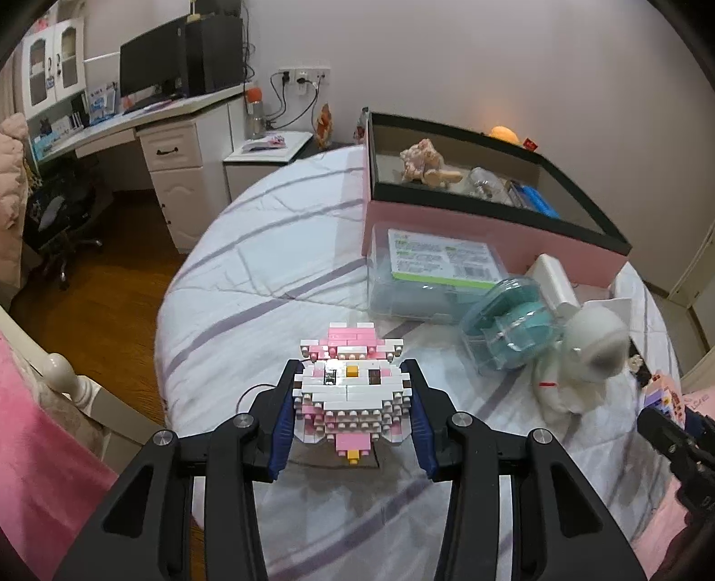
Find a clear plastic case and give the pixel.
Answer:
[429,278]

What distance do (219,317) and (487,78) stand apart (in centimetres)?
143.5

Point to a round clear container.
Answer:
(510, 324)

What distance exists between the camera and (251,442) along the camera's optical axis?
0.221 feet

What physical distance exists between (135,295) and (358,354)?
1365 mm

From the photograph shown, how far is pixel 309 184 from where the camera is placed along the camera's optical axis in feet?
0.884

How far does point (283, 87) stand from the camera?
104.7 cm

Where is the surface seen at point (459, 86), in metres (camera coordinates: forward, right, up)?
(0.973, 0.480, 0.942)

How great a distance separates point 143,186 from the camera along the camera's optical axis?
1511 mm

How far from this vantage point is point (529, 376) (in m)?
0.146

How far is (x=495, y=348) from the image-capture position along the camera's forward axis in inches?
5.06

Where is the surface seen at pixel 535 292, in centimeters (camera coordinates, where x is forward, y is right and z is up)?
(13.3, 9.9, -0.1)

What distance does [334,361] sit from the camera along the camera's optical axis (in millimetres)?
106

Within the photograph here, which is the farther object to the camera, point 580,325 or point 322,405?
point 580,325

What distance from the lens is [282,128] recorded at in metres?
1.210

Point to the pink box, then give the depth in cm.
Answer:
(487, 233), 18.5 cm

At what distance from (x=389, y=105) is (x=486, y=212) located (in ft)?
4.034

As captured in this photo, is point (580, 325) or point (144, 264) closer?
point (580, 325)

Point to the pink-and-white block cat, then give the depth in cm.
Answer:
(352, 391), 9.3 cm

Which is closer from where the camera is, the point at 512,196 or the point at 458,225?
the point at 458,225

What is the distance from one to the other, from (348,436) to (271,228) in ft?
0.571
